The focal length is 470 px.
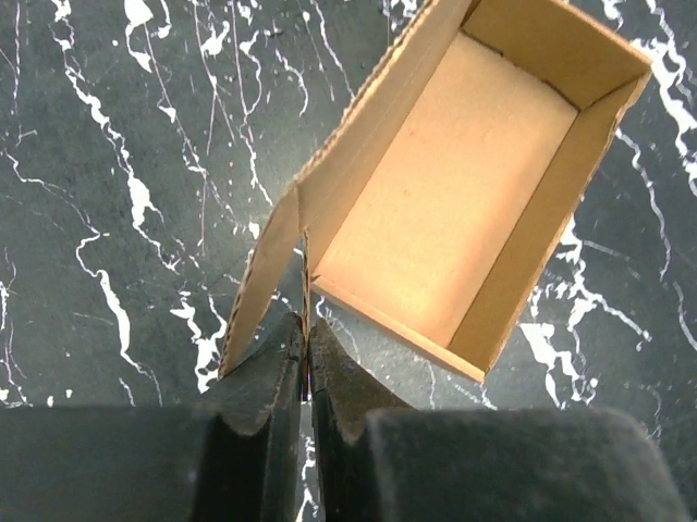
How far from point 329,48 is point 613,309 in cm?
23.0

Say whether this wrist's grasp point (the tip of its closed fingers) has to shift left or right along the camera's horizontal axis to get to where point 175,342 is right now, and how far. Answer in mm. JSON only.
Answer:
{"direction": "left", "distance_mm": 86}

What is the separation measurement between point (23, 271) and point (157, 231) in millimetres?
80

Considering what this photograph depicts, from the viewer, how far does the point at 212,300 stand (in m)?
0.268

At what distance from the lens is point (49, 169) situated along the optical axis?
0.842ft

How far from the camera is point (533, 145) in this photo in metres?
0.282

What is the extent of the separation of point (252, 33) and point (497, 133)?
0.153 metres

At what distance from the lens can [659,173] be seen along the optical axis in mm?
297

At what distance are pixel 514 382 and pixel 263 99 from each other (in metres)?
0.223

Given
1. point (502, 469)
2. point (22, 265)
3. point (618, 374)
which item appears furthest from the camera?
point (618, 374)

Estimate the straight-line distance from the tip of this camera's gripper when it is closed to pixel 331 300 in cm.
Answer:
10.7

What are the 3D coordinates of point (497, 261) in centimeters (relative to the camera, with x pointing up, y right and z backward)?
(0.0, 8.4, -27.4)

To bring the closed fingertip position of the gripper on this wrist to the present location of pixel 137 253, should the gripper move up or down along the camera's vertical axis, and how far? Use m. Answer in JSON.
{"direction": "up", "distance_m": 0.023}

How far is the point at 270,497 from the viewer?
6.5cm

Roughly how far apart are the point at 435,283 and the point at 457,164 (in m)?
0.069

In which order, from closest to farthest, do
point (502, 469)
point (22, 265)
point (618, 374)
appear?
point (502, 469) → point (22, 265) → point (618, 374)

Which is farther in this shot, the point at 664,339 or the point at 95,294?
the point at 664,339

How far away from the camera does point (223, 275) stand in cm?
26.8

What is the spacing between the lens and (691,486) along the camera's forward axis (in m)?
0.301

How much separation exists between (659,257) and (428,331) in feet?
0.495

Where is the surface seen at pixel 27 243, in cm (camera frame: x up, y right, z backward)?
(1.0, -18.4, -25.6)

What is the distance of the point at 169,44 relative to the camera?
0.264 meters

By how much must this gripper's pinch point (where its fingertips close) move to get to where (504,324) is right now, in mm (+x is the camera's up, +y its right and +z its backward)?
(-11, 87, -80)

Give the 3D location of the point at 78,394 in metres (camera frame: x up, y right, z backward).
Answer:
(-0.077, -0.156, -0.259)

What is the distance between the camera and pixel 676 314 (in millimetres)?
299

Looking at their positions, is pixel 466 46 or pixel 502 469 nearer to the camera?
pixel 502 469

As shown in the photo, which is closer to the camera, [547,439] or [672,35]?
[547,439]
